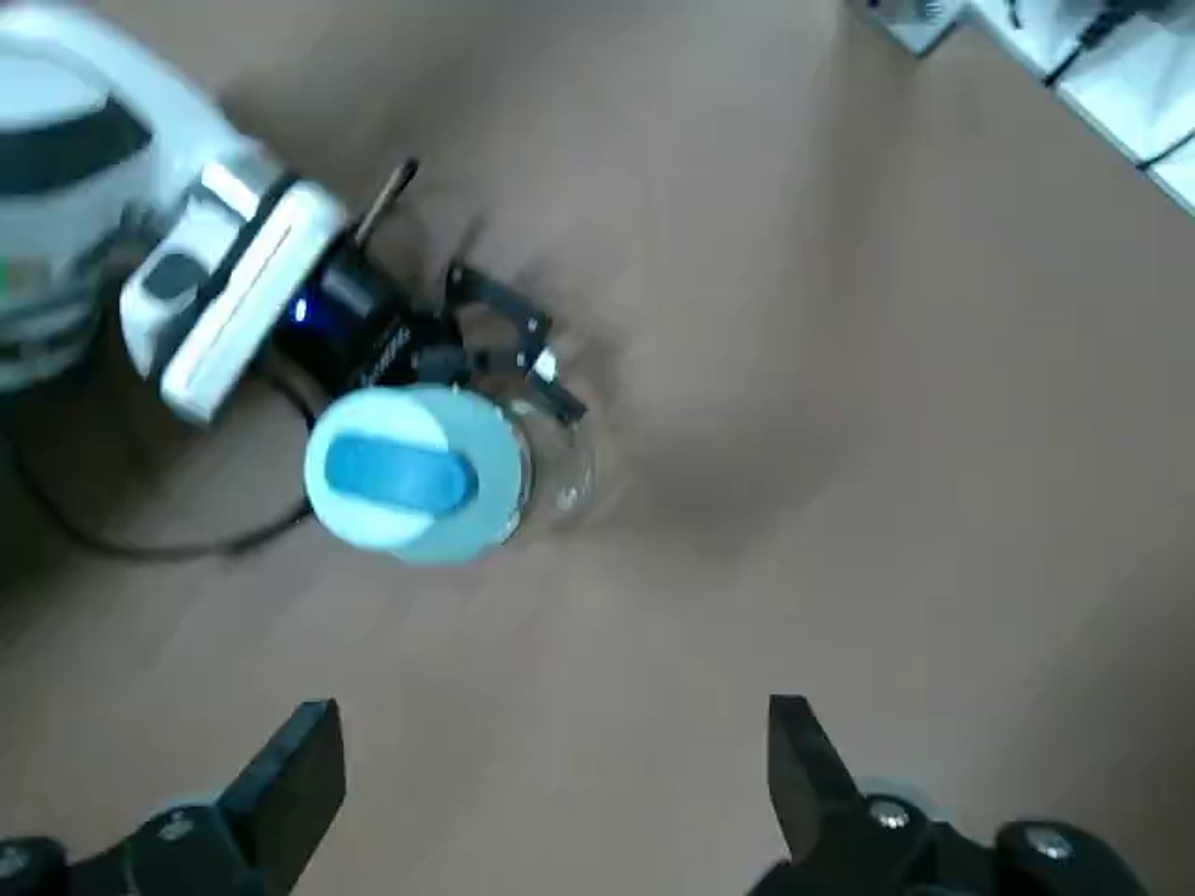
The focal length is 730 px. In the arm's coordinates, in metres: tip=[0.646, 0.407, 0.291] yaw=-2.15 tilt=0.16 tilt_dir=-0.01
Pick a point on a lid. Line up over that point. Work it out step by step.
Lid: at (415, 469)
Going straight down, the gripper lands at: (628, 549)
Error right in the picture ~ -0.057 m
Error up in the picture ~ 0.051 m
Picture right, in the arm's axes = (cos(yaw), sin(yaw)) = (cos(-2.15), sin(-2.15)) = (-0.547, -0.837)
Picture up, in the arm's axes = (-sin(yaw), cos(yaw)) = (0.837, -0.547)
Move = error right * picture right + error up * picture up = -0.057 * (-0.547, -0.837) + 0.051 * (0.837, -0.547) = (0.074, 0.020) m
Target = tip + move = (0.646, 0.407) + (0.074, 0.020) = (0.720, 0.427) m
Length of the move = sqrt(0.074**2 + 0.020**2) = 0.077 m
Already lined up (within 0.02 m)? 0.077 >= 0.02, so no
